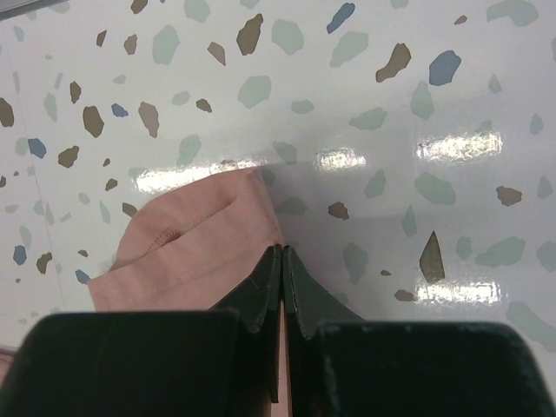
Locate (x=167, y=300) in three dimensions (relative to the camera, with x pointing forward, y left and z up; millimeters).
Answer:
(210, 72, -53)

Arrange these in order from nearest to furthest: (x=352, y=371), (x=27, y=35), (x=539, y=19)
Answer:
(x=352, y=371) < (x=539, y=19) < (x=27, y=35)

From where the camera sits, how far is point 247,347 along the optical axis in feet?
0.145

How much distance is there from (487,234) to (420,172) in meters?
0.043

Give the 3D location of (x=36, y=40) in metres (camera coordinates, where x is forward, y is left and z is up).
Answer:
(0.208, 0.153, 0.107)

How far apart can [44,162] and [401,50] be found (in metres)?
0.226

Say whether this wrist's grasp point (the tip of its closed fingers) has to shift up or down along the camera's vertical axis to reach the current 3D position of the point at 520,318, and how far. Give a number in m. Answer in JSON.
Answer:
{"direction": "down", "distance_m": 0.033}

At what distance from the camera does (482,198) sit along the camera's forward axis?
6.30 inches

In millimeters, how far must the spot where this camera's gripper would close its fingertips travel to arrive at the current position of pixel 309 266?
43

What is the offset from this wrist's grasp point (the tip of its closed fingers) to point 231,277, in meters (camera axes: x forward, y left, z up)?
(0.047, 0.029, -0.019)

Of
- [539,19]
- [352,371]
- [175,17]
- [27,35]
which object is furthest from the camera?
[27,35]

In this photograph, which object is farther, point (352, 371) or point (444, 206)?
point (444, 206)

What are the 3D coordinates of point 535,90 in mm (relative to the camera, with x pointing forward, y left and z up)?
(147, -109, 54)

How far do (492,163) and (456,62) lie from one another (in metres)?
0.049

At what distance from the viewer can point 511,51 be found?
147mm

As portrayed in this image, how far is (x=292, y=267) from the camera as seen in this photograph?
11.6 centimetres

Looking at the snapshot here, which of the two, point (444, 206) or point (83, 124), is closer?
point (444, 206)

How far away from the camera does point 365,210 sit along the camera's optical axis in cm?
17.5

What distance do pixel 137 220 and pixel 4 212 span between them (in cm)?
11.6

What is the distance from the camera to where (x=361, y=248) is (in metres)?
0.179

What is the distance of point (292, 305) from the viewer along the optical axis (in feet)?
0.276

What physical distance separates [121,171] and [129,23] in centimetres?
8.4

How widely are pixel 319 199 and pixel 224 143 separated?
0.198ft

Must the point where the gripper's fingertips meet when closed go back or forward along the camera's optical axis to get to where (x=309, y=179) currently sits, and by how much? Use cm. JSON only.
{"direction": "forward", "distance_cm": 3.0}

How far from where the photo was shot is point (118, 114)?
0.202 m

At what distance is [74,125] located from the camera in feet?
0.694

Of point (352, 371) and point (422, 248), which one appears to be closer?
point (352, 371)
